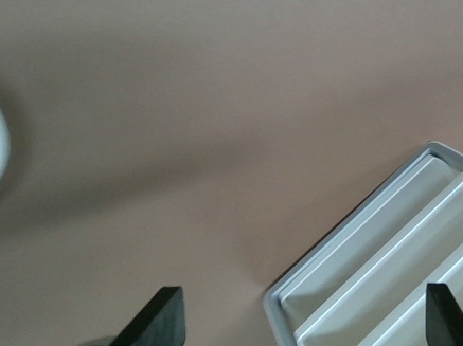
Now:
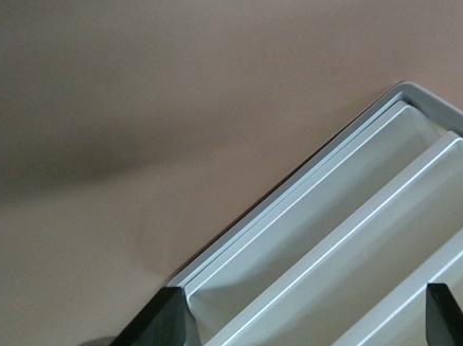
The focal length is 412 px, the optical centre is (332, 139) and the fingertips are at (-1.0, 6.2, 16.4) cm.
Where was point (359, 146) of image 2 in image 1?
[401, 187]
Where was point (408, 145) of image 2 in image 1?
[437, 185]
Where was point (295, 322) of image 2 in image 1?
[359, 316]
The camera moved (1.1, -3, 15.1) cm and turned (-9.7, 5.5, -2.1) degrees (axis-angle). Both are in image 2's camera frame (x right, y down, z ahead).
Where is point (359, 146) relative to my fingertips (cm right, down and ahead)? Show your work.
In image 1: (401, 187)
Lens distortion: small
Without the rotation = (401, 187) rotated by (9.7, -5.5, 2.1) degrees = (360, 119)
Disparity in y = 119 - 146 = -27 px
Pixels from centre = 119 - 139 = -20 px
Depth = (focal length * move down - pixels from centre * move ahead) / disparity = (412 * (-3) - (-20) * 15.1) / (-27) = (-1236 - (-302)) / (-27) = -934 / (-27) = 34.6 cm
Right of the camera = (x - centre x) * depth / focal length = (359 - 332) * 34.6 / 412 = 2.3 cm
Down from the camera = (y - centre y) * depth / focal length = (146 - 139) * 34.6 / 412 = 0.6 cm
From the fingertips = (right, down, depth) - fingertips = (2.3, 0.6, 34.6) - (-1.0, 6.2, 16.4) = (3.3, -5.6, 18.2) cm
If I closed now, would that point be between the fingertips? no
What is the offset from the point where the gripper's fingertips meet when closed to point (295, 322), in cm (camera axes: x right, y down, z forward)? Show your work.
In image 1: (359, 316)
Lens distortion: small
Without the rotation = (359, 316) rotated by (9.7, -5.5, 2.1) degrees = (314, 238)
Disparity in y = 238 - 322 = -84 px
Pixels from centre = 238 - 139 = 99 px
Depth = (focal length * move down - pixels from centre * move ahead) / disparity = (412 * (-3) - 99 * 15.1) / (-84) = (-1236 - 1494.9) / (-84) = -2730.9 / (-84) = 32.5 cm
Right of the camera ~ -3.0 cm
Down from the camera ~ 14.6 cm
From the fingertips = (right, down, depth) - fingertips = (-3.0, 14.6, 32.5) - (-1.0, 6.2, 16.4) = (-2.0, 8.4, 16.1) cm
If I closed now, would that point be between the fingertips? no
